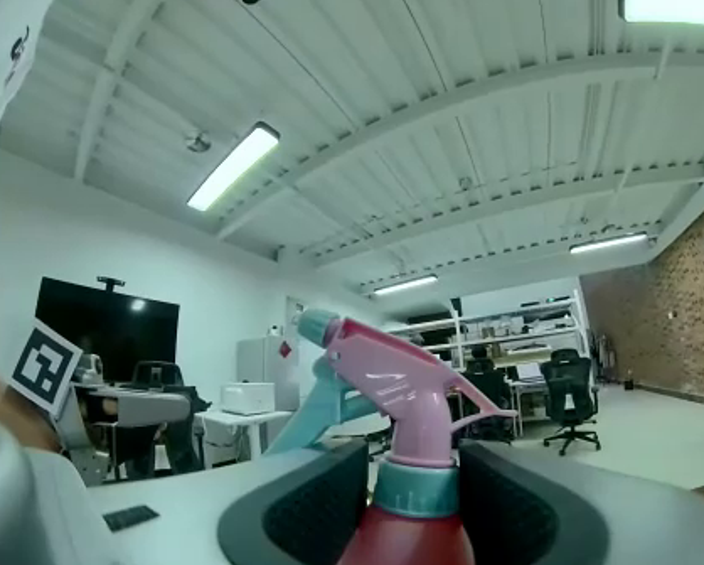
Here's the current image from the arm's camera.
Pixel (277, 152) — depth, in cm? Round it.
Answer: The camera is 217 cm from pixel (277, 152).
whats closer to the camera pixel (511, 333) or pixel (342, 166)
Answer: pixel (342, 166)
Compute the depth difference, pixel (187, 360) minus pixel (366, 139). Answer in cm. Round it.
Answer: The gap is 61 cm.
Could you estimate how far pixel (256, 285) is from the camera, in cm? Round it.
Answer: About 332 cm from the camera.
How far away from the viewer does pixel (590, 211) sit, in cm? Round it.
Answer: Pixel (590, 211) sits about 234 cm away.
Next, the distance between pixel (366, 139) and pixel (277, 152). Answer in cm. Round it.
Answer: Roughly 81 cm.
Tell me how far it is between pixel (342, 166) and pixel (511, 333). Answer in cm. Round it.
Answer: approx 313 cm
